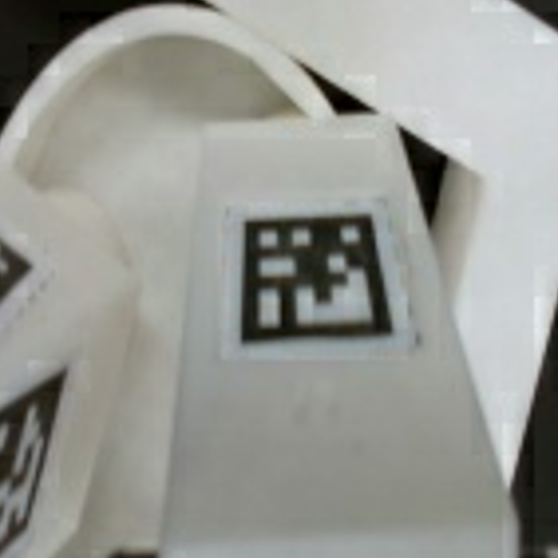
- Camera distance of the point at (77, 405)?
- About 13 centimetres.
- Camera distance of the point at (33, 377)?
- About 11 centimetres.
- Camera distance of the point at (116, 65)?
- About 14 centimetres.
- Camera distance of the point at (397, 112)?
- About 13 centimetres.
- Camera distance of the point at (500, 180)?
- About 13 centimetres.
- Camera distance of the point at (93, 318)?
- About 12 centimetres.
